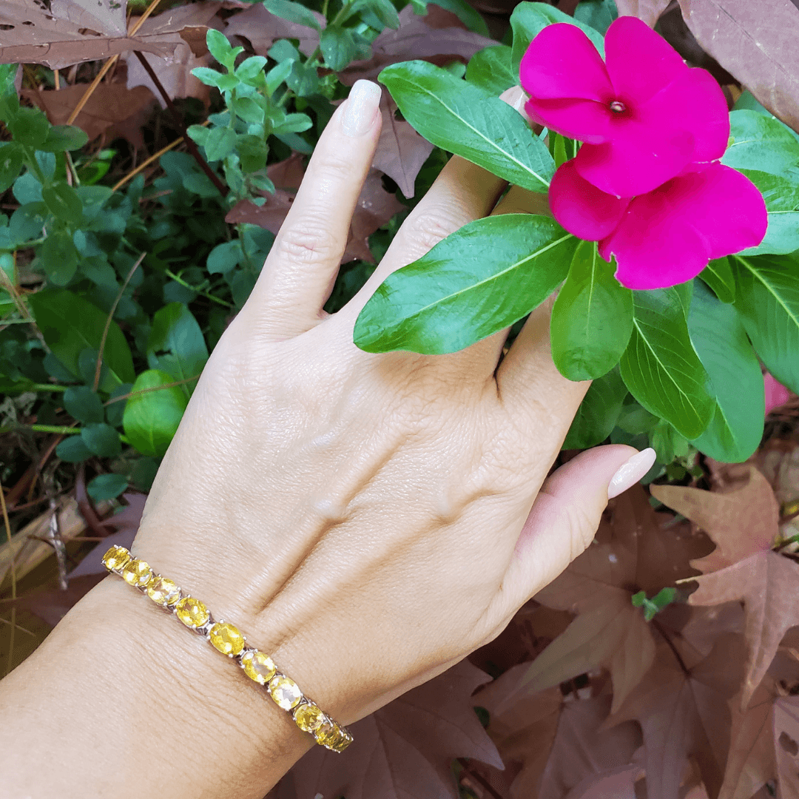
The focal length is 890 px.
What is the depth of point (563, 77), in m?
0.159
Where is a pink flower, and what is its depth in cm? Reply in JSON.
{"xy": [662, 221], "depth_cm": 16.0}
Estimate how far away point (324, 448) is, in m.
0.219
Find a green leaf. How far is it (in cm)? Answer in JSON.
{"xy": [467, 285], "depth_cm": 16.9}
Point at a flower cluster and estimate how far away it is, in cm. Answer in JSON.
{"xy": [641, 153], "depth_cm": 15.6}
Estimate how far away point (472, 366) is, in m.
0.211
